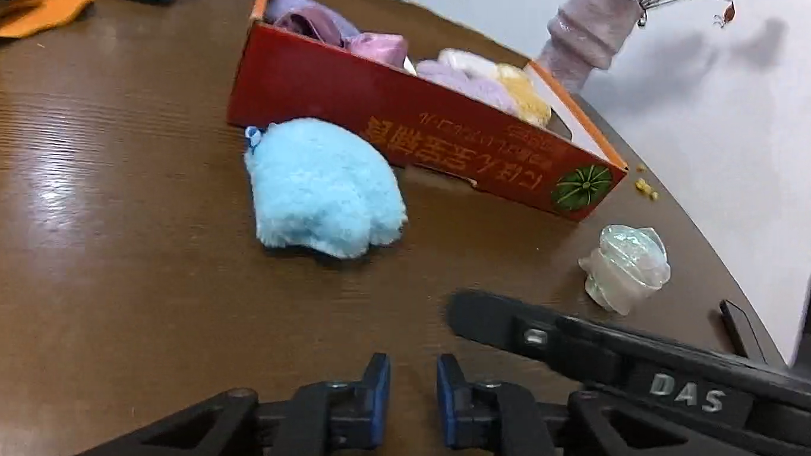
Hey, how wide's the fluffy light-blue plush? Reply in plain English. In reality, the fluffy light-blue plush is 7.1 centimetres wide.
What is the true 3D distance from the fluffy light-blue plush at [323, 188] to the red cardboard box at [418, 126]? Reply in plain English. The real-world distance between the fluffy light-blue plush and the red cardboard box is approximately 10.8 centimetres.
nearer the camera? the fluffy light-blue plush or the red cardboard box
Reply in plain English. Of the fluffy light-blue plush and the red cardboard box, nearest the camera position is the fluffy light-blue plush.
